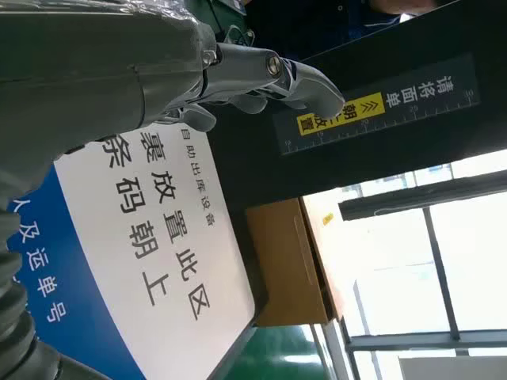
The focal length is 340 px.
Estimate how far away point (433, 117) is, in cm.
32.8
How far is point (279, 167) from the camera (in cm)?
39.7
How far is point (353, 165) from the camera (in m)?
0.37
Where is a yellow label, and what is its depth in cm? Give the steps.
Pixel: (364, 107)
Edges: (298, 126), (382, 102)
Size in the image = sqrt((382 - 298)^2 + (126 - 102)^2) = 87 px
Real size: about 8.9 cm
Distance from the camera = focal length * real size / size in the image = 340 * 8.9 / 87 = 34.8 cm
